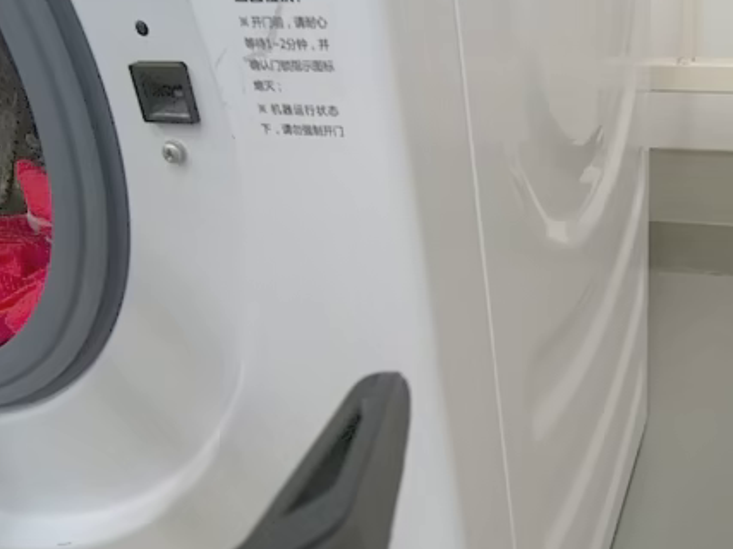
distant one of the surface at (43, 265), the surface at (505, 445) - The surface at (43, 265)
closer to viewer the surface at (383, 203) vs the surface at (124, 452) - The surface at (383, 203)
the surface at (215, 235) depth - 12.8 inches
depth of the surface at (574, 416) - 18.4 inches
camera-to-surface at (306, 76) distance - 10.0 inches
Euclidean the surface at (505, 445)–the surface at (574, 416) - 5.0 inches
